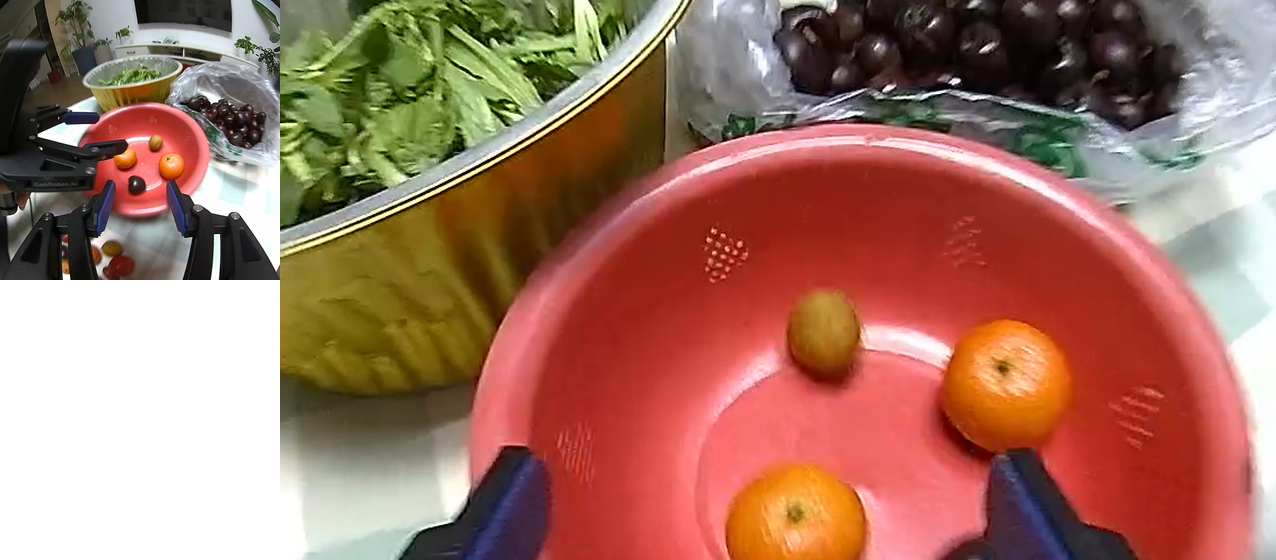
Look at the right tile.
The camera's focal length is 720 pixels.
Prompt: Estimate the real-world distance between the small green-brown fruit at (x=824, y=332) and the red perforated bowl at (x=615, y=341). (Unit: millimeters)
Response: Around 64 mm

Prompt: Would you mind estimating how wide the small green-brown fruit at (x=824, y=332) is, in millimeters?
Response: Around 23 mm

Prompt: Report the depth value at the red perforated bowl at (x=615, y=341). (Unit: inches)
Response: Around 7.8 in

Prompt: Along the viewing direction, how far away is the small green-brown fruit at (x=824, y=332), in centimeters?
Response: Around 22.0 cm

